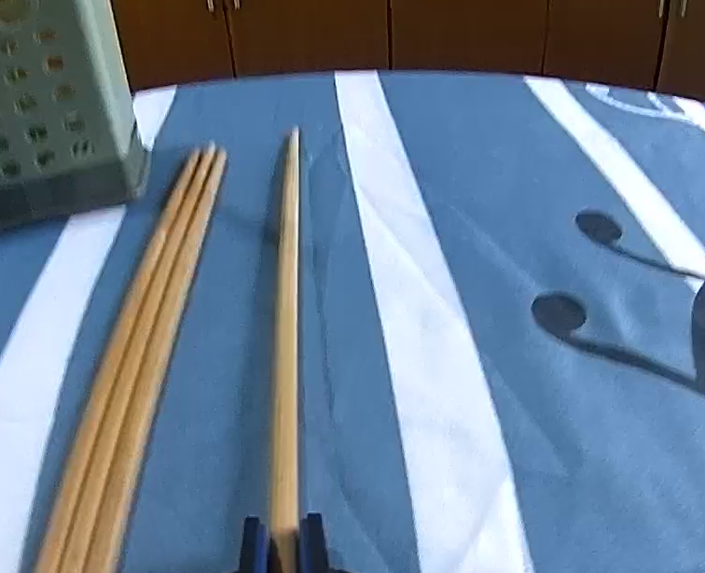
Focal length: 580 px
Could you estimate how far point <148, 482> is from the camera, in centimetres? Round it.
about 14 centimetres

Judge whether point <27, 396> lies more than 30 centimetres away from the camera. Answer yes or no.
no

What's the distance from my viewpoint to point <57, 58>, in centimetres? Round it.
about 20 centimetres

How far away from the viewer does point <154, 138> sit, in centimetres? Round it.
about 30 centimetres

